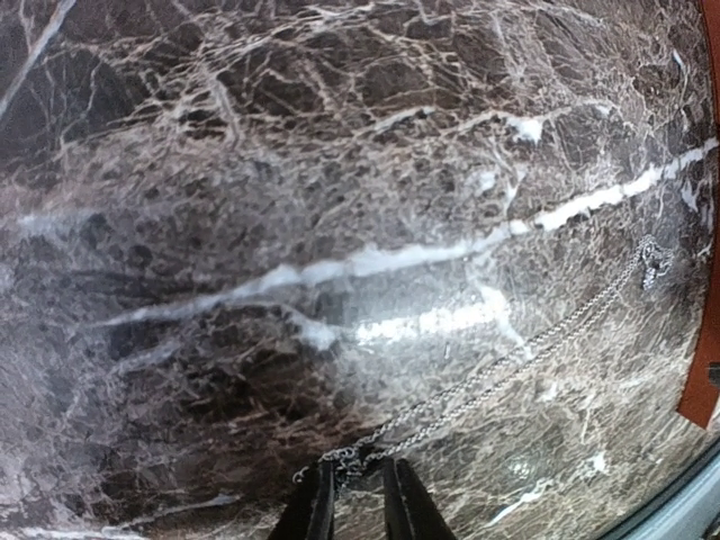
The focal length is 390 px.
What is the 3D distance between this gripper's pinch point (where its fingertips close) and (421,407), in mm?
25

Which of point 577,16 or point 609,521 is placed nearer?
point 577,16

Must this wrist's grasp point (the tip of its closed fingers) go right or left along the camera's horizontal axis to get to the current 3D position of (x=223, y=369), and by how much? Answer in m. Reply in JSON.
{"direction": "left", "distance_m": 0.030}

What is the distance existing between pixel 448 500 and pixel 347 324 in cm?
7.8

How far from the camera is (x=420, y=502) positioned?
7.1 centimetres

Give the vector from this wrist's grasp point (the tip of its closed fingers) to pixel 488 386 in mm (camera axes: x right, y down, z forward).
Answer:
(37, -22, 9)

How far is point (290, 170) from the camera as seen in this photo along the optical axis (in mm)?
73

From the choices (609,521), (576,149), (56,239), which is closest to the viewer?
(56,239)

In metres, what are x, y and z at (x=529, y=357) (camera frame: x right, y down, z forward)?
(0.052, 0.025, 0.103)

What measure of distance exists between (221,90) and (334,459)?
0.298ft

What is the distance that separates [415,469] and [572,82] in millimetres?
119

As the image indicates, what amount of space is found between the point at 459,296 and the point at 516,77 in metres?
0.06

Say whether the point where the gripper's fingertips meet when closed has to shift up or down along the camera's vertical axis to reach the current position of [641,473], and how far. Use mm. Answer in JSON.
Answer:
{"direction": "down", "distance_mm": 66}

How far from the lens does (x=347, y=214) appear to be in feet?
0.26

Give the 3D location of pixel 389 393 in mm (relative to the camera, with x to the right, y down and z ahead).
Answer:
(10, 30, 92)

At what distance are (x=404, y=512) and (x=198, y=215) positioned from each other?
7.1 centimetres

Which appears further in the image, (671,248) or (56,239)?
(671,248)

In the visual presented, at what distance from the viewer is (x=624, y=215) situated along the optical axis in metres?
0.10

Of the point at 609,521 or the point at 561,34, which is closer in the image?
the point at 561,34

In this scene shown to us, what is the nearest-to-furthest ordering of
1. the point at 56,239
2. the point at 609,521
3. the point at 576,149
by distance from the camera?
the point at 56,239 < the point at 576,149 < the point at 609,521

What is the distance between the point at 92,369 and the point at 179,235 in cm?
3.8

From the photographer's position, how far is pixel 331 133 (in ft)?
0.24

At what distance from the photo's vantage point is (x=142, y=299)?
0.07m

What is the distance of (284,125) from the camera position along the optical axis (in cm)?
7.0

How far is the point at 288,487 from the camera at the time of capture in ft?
0.30

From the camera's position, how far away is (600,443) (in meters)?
0.13

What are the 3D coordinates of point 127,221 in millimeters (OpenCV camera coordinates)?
(-44, -10, 67)
